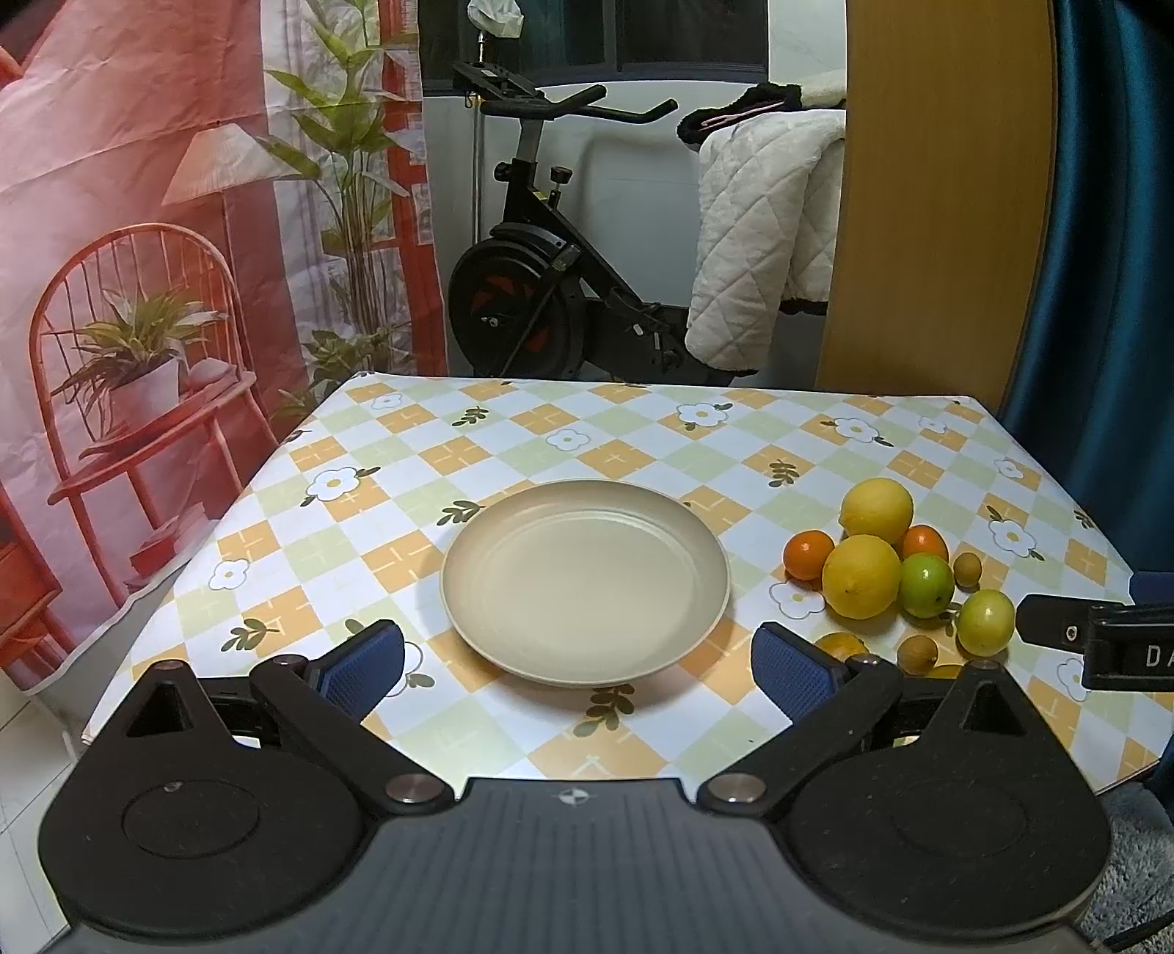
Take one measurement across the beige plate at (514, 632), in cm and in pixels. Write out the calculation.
Real size ≈ 19.5 cm
Edges: (440, 584), (731, 584)
Apparent size = 731 - 440 = 291 px
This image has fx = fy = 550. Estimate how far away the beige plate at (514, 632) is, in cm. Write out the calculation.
Distance = focal length * real size / apparent size = 550 * 19.5 / 291 = 36.9 cm
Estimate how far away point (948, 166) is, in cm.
51.1
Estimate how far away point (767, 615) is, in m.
0.361
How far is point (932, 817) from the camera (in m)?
0.046
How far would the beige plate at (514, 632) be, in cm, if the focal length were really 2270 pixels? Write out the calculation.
Distance = focal length * real size / apparent size = 2270 * 19.5 / 291 = 152.1 cm
